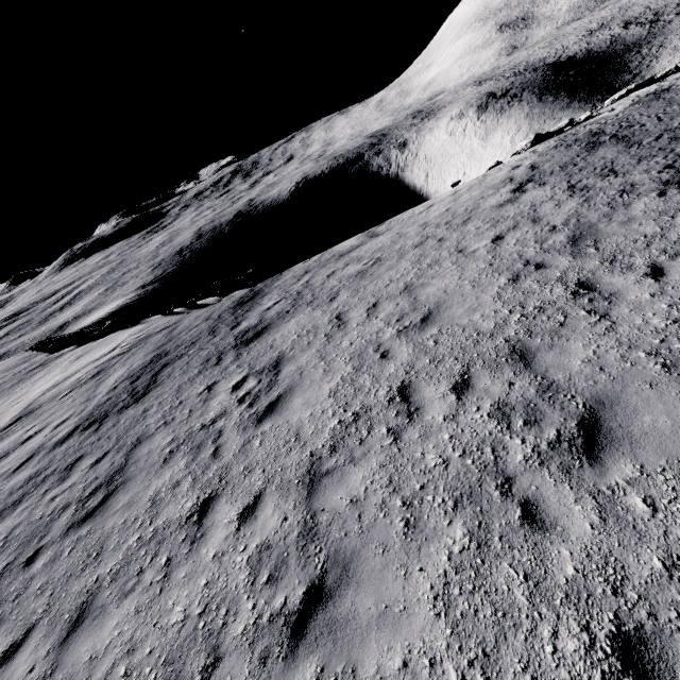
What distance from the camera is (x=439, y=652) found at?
3.28 metres

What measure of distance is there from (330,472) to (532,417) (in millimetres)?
3155

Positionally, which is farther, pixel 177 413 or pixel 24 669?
pixel 177 413

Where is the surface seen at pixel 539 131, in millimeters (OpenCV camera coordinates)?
(35303, -36997, 60250)

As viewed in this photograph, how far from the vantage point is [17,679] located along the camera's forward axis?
485 centimetres

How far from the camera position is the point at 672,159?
9.22 meters

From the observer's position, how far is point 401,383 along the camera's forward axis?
6.54m

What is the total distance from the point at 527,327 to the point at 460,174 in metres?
75.8

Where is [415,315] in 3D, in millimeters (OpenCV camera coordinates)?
(1843, -606, 8250)

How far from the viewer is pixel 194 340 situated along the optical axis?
13.3 meters

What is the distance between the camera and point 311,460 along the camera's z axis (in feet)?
19.3

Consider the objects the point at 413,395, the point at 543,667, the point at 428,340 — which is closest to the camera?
the point at 543,667

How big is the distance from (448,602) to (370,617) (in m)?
0.88

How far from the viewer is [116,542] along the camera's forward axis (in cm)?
623

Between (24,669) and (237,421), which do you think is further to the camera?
(237,421)

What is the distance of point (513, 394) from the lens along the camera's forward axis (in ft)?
17.3

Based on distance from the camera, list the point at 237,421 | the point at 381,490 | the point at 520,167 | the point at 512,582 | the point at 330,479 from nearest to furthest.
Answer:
the point at 512,582
the point at 381,490
the point at 330,479
the point at 237,421
the point at 520,167

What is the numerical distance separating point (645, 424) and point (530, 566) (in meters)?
2.29

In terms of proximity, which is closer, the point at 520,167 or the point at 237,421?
the point at 237,421

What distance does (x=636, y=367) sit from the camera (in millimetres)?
4812

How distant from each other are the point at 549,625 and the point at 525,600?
24 cm

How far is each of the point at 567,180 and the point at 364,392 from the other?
10.2 metres

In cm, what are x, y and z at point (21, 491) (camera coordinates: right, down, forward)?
(-863, 411, 922)
